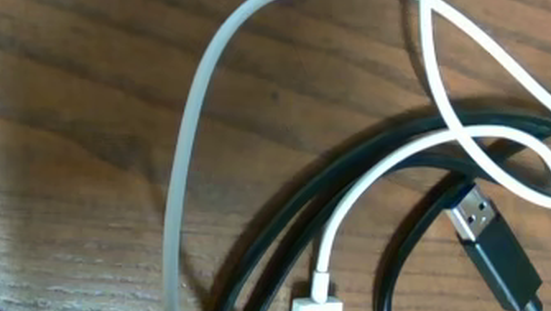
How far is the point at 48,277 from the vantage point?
0.126 meters

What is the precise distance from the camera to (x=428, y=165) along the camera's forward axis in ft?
0.511

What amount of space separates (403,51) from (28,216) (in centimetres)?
10.9

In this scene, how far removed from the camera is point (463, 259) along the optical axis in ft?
0.544

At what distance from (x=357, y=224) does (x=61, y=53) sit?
0.090 m

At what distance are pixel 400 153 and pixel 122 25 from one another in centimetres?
8.1

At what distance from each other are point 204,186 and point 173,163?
0.010 m

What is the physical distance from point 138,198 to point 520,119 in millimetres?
114

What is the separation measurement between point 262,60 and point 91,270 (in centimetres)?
6.9

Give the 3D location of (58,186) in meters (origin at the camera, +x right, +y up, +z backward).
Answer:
(-0.052, -0.008, -0.126)

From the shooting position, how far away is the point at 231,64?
13.8 centimetres

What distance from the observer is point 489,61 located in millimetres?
164

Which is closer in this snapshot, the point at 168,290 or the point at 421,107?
the point at 168,290

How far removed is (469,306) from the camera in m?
0.168

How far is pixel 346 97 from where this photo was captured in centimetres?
14.9

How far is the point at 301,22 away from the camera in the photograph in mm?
143

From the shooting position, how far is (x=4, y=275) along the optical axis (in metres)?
0.123

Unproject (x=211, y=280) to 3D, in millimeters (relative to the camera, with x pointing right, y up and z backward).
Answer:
(-17, -33, -140)

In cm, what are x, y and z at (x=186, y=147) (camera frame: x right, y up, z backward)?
(-2.3, 0.2, -13.5)
